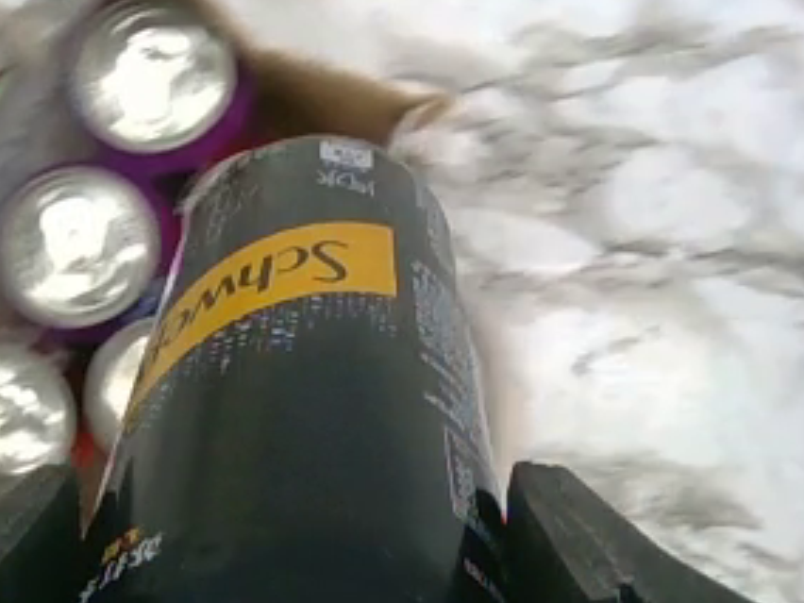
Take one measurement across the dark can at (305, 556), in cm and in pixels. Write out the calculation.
Actual size ≈ 4.7 cm
Opposite edges: (87, 568), (497, 547)
Apparent size = sqrt((497 - 87)^2 + (568 - 547)^2) = 411 px
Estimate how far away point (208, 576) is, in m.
0.113
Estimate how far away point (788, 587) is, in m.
0.508
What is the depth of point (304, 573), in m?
0.113
